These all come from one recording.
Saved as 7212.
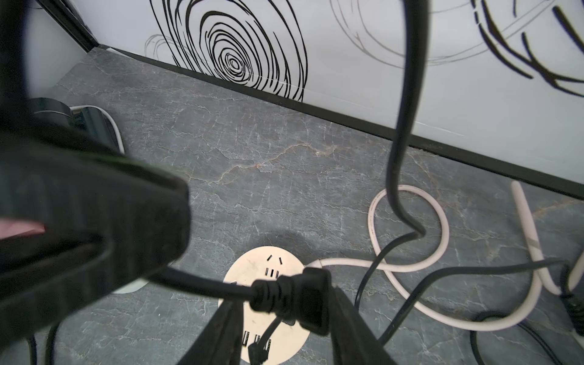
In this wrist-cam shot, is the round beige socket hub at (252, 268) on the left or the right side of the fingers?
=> left
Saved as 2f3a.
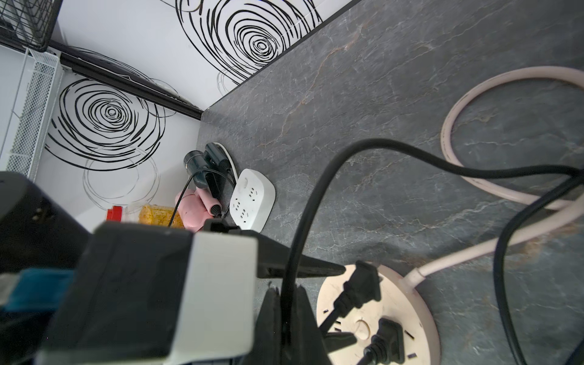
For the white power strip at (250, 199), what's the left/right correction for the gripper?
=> 65 mm left
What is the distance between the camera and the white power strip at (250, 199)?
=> 364 mm
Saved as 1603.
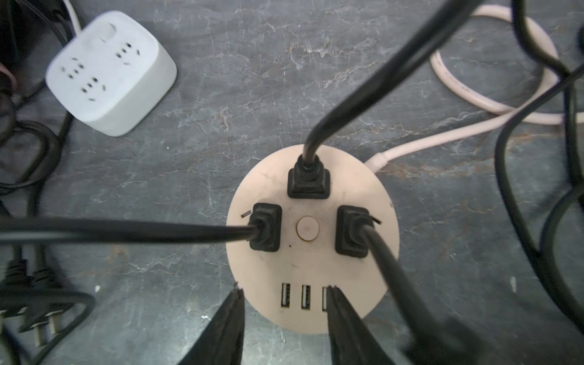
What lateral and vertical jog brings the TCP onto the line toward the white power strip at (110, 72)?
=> 158 mm left / 88 mm up
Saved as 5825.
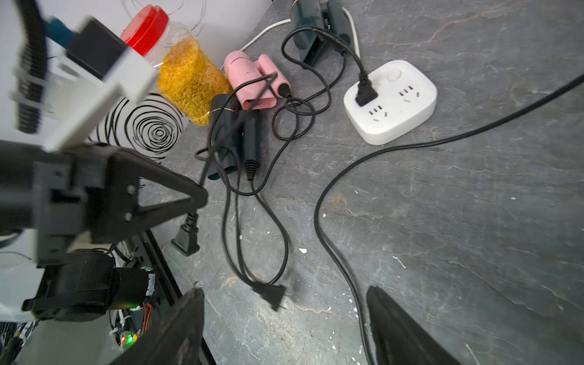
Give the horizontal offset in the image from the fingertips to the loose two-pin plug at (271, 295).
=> 21 mm left
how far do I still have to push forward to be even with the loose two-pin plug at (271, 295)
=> 120 mm
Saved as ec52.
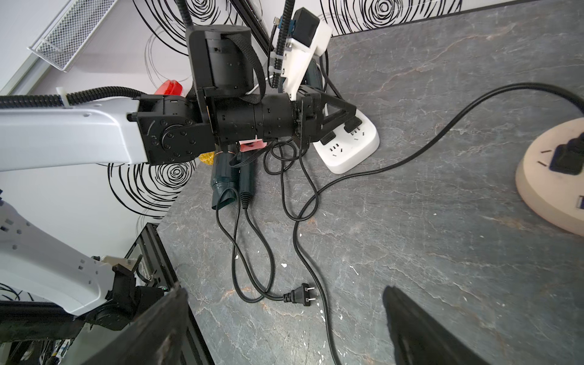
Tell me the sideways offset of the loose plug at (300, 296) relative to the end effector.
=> 19 mm right
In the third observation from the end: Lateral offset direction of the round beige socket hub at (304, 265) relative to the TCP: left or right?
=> right
